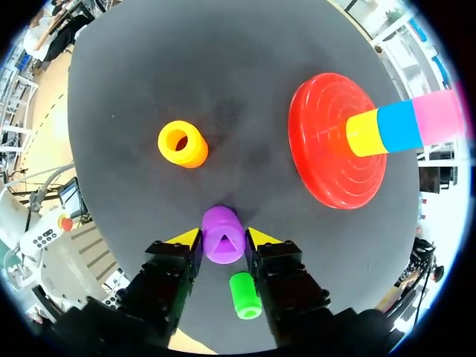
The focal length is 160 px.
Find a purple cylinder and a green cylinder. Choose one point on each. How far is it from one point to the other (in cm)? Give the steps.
Purple cylinder: at (222, 234), depth ≈ 9.5 cm
Green cylinder: at (245, 295), depth ≈ 11.3 cm
Offset across the image ≈ 7.7 cm
Depth offset = 11.3 - 9.5 = 1.8 cm
Total distance = √(offset across the image² + depth offset²) = √(7.7² + 1.8²) = 7.9 cm
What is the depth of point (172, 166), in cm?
14.2
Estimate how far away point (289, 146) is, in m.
0.15
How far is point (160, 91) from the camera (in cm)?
14.0
